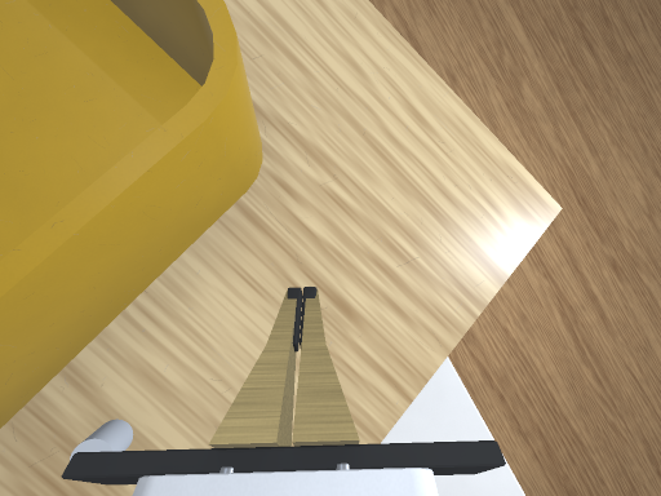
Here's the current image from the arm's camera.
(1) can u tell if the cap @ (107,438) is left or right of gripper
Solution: It's left for the cap @ (107,438).
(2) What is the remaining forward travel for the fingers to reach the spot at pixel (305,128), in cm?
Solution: Close to 9.2cm.
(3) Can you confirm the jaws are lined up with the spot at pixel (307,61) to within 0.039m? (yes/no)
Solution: no
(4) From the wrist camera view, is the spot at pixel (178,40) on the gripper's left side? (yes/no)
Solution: yes
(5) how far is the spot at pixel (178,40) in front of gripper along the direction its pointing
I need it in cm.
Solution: Approx. 7.8cm.
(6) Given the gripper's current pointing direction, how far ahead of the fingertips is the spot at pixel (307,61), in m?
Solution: 0.127m in the pointing direction.
